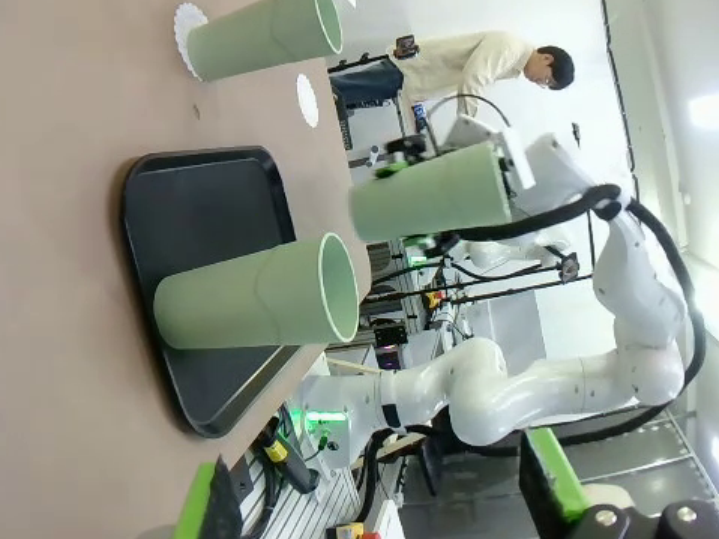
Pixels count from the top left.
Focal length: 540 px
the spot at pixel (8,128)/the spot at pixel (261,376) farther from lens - The spot at pixel (261,376).
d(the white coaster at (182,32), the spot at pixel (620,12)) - 375 cm.
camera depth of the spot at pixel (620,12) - 326 cm.
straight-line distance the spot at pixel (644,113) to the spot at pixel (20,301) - 405 cm.
